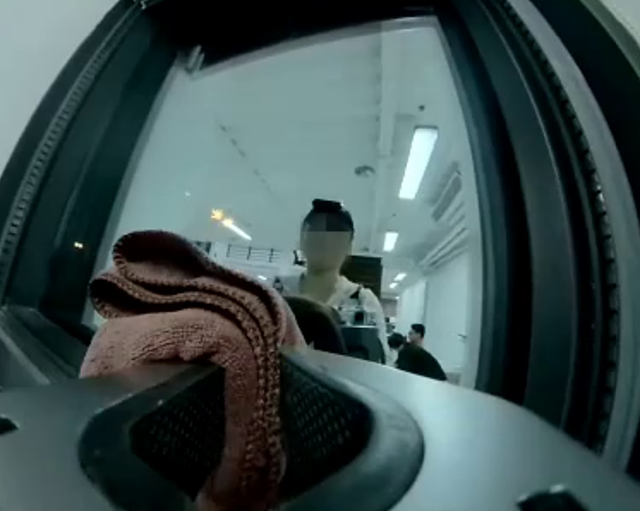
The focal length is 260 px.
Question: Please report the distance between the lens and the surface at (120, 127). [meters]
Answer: The surface at (120, 127) sits about 0.399m away.

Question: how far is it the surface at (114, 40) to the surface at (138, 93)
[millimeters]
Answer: 134mm

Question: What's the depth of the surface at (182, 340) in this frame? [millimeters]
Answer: 84mm from the camera.

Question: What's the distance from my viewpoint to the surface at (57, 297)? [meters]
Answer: Around 0.317m.

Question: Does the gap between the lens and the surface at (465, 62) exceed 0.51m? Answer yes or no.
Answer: no

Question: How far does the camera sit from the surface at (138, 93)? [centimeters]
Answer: 42.1cm, roughly.

